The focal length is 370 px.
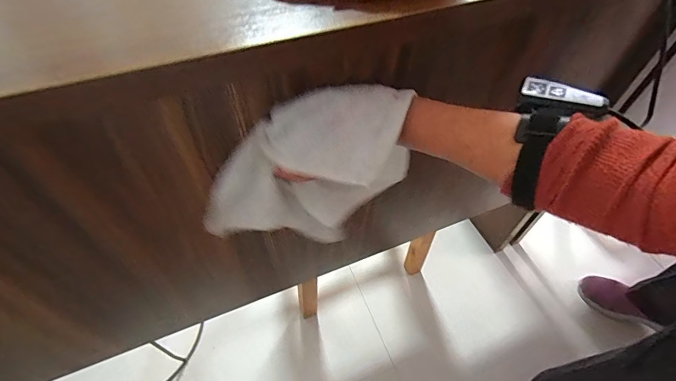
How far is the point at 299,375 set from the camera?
0.89 metres

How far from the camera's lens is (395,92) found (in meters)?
0.35

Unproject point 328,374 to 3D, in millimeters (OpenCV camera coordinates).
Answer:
(-24, 451, 902)

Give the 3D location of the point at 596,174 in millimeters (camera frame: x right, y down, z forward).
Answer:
(183, -11, 260)

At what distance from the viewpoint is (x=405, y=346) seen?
3.103ft

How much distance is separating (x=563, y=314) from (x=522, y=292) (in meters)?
0.11

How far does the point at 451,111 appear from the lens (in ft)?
1.11

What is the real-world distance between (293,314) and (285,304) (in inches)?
1.29

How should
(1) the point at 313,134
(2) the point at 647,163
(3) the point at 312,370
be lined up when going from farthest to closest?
(3) the point at 312,370 > (1) the point at 313,134 > (2) the point at 647,163

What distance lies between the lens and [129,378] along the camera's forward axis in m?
0.82

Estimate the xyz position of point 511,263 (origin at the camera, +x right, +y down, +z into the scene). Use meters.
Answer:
(0.504, 0.213, 1.071)

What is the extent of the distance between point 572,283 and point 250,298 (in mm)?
880

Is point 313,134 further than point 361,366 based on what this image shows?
No

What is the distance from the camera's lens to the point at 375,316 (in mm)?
971

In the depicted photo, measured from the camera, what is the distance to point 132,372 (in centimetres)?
82.0

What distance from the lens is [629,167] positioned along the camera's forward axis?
25.0cm

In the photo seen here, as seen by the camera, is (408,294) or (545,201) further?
(408,294)

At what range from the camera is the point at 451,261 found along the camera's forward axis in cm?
106.2

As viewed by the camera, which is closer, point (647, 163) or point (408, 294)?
point (647, 163)

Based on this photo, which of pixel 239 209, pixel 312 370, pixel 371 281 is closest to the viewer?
pixel 239 209

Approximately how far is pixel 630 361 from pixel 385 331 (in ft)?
1.88

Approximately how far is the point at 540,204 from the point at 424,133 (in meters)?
0.12

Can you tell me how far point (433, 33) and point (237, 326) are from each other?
80.1cm
